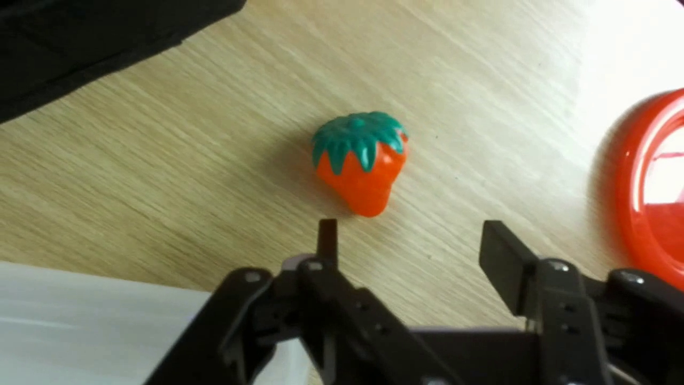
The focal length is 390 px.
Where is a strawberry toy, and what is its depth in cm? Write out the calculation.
Position in the image: (360, 166)
Edges: (312, 137), (397, 175)
Size in pixels = sqrt((397 - 312)^2 + (175 - 137)^2) = 93 px
Actual size ≈ 4.2 cm
Depth = focal length * actual size / size in pixels = 390 * 4.2 / 93 = 17.6 cm
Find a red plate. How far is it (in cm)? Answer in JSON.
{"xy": [636, 213], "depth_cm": 23.2}
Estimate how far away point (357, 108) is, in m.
0.20
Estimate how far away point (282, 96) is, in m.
0.19
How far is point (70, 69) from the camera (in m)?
0.16
